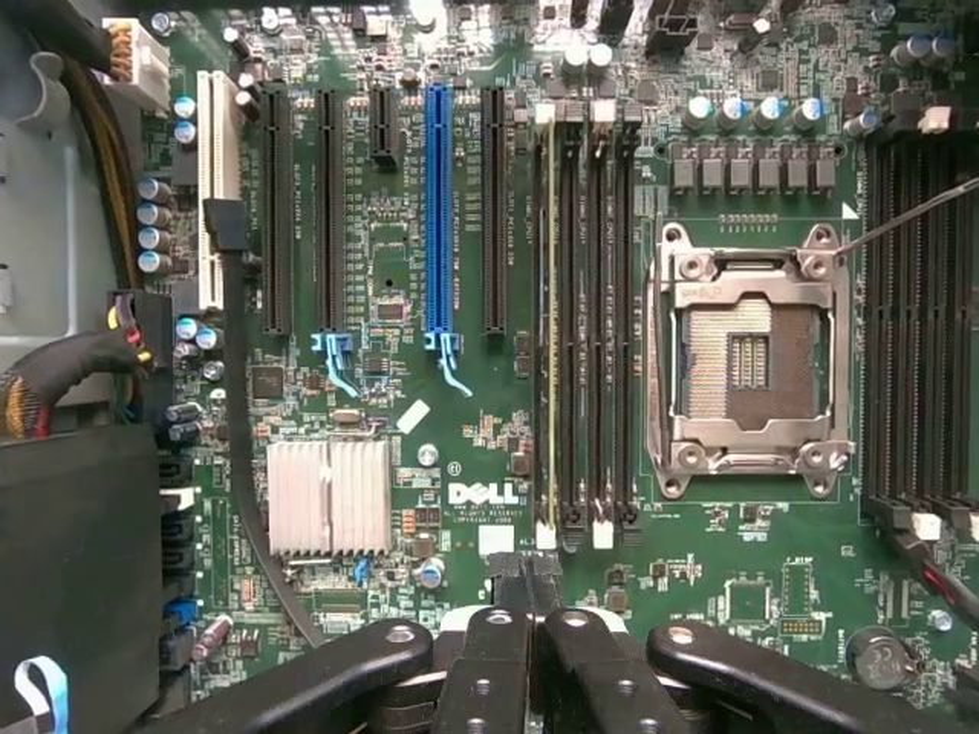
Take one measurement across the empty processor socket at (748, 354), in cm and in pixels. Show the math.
True span ≈ 8.3 cm
Edge pixels: (747, 250), (750, 473)
Span in the image = √((750 − 747)² + (473 − 250)²) = 223 px
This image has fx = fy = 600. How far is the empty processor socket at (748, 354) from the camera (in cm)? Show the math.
Distance from the camera = focal length × true span ÷ span in the image = 600 × 8.3 ÷ 223 = 22.3 cm
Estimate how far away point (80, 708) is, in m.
0.168
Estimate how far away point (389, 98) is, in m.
0.218
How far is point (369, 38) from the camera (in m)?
0.227
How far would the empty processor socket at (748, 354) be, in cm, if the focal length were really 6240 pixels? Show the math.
Distance from the camera = focal length × true span ÷ span in the image = 6240 × 8.3 ÷ 223 = 232.3 cm
